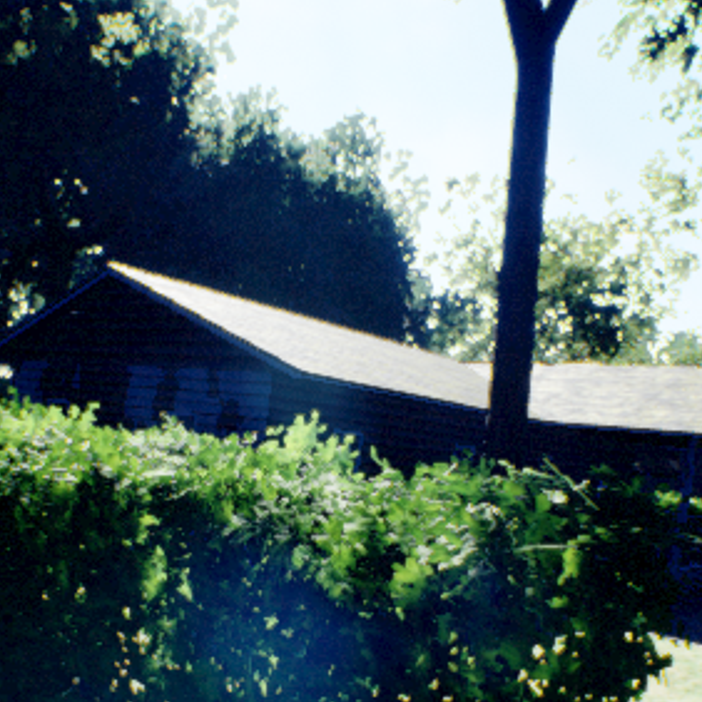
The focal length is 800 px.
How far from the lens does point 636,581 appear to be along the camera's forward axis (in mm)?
4671

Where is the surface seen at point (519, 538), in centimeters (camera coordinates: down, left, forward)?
(101, -88, 418)

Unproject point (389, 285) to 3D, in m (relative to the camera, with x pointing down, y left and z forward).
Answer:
(-4.18, -2.47, 57.42)

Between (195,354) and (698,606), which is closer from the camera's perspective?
(195,354)

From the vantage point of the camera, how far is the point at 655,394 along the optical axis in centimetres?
2332

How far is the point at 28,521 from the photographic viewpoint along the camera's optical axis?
6816mm

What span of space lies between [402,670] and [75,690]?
3.16 meters

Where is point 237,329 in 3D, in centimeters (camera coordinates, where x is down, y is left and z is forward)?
(-35, 233, 1633)

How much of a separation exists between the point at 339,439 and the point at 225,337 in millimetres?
11935

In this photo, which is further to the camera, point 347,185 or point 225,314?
point 347,185

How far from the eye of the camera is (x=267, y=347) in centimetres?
1557

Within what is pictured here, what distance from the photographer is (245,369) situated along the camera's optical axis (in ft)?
53.1

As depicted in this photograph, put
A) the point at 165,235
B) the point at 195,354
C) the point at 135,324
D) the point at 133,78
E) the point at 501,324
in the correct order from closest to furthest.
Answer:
1. the point at 501,324
2. the point at 195,354
3. the point at 135,324
4. the point at 133,78
5. the point at 165,235

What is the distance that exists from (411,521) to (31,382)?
757 inches

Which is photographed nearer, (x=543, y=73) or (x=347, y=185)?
(x=543, y=73)

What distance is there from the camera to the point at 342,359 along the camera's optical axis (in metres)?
18.1

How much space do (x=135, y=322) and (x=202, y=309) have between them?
2390 millimetres

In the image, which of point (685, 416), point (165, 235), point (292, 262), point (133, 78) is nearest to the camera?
point (685, 416)

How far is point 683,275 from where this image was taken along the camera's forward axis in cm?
3652

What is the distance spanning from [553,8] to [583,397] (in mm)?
13124

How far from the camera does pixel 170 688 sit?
17.0ft

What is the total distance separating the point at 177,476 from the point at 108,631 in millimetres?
1406

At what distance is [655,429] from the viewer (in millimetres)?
20353
